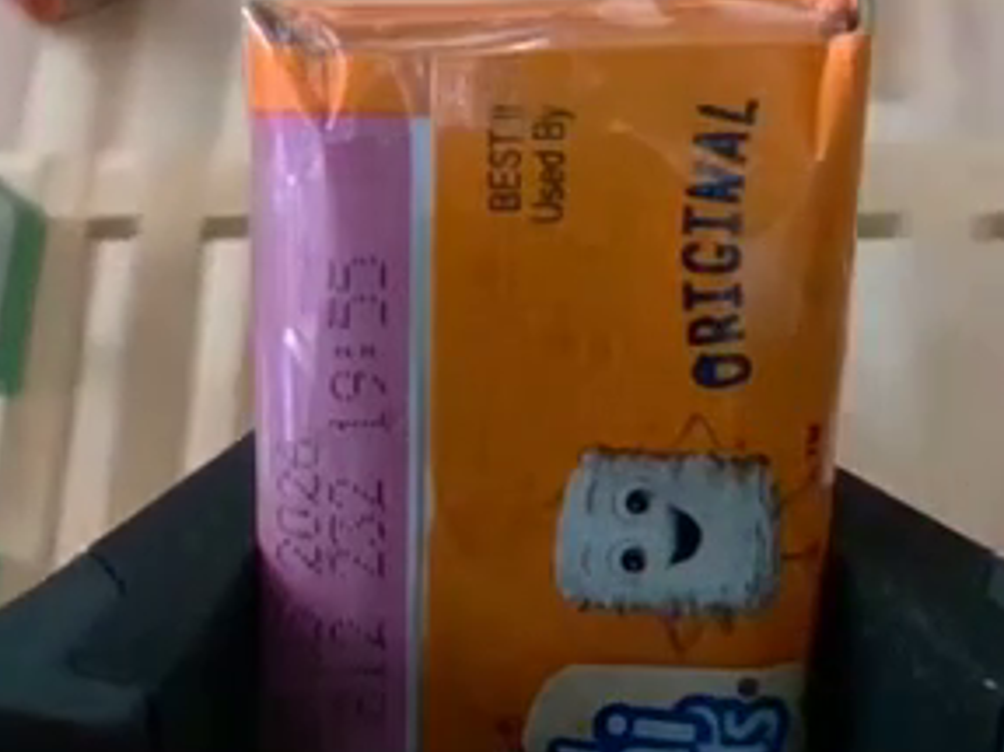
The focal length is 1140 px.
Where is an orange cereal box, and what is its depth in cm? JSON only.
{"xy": [550, 330], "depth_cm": 6.8}
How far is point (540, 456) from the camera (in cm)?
6.9
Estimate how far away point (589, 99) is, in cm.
6.6
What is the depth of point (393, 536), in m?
0.071
